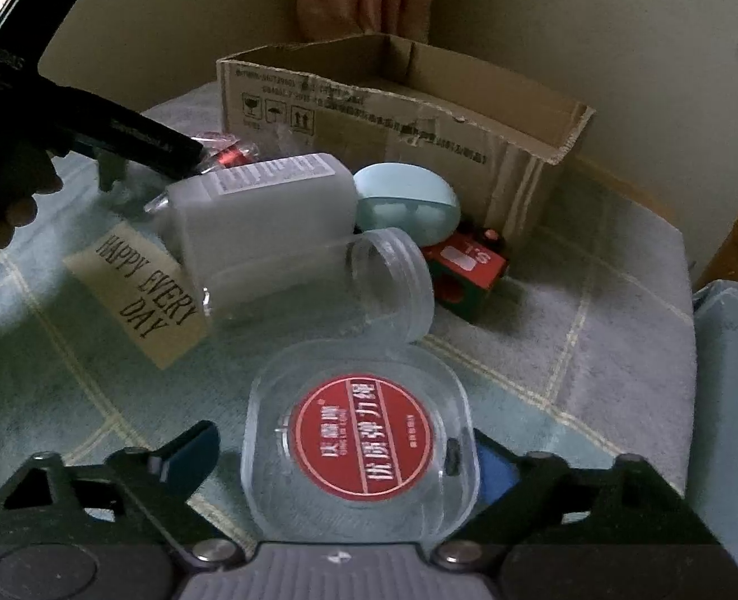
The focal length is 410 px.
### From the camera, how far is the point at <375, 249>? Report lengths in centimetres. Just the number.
17.9

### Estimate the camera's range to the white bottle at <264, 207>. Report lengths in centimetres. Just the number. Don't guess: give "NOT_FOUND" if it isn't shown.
17.0

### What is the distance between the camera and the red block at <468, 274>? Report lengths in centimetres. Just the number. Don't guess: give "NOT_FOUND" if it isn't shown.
20.3

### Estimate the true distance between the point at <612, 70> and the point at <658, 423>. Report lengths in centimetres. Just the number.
77.5

